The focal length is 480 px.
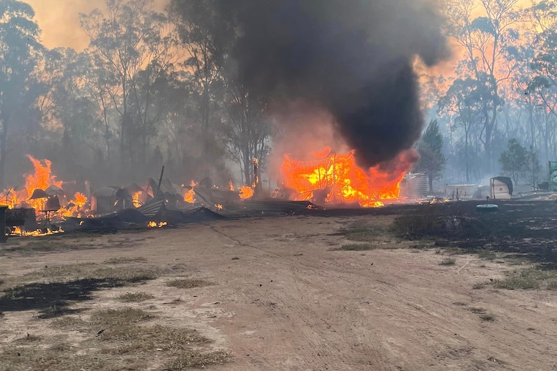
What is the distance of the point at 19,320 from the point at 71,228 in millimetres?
20089

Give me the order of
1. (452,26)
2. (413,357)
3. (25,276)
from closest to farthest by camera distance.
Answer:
(413,357) < (25,276) < (452,26)

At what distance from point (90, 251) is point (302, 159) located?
3148 cm

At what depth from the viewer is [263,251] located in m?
17.1

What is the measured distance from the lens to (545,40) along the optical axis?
5991cm

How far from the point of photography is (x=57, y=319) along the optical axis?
8.40 m

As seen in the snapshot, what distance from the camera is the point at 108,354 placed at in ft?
21.5

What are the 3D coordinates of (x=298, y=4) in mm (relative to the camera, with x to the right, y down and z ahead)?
(1630, -14965, 39688)

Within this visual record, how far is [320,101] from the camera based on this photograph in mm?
39719

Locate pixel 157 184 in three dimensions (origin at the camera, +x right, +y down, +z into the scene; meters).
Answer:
(-10.99, -0.12, 43.53)

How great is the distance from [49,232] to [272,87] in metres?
24.8

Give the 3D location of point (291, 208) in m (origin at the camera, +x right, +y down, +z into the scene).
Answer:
(0.96, 1.77, 36.50)

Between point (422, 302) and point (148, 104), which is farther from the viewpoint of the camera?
point (148, 104)

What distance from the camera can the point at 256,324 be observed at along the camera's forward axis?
26.6 ft

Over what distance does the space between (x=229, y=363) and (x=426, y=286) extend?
6.05 meters

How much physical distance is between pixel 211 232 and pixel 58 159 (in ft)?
167

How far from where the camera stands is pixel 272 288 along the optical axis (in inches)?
434

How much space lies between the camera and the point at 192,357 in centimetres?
641

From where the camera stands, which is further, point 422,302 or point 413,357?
point 422,302

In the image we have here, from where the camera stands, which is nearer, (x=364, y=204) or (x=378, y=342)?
(x=378, y=342)

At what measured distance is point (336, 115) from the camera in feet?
128

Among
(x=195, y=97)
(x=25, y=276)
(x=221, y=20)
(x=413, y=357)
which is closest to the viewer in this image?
(x=413, y=357)

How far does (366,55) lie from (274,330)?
33032 mm
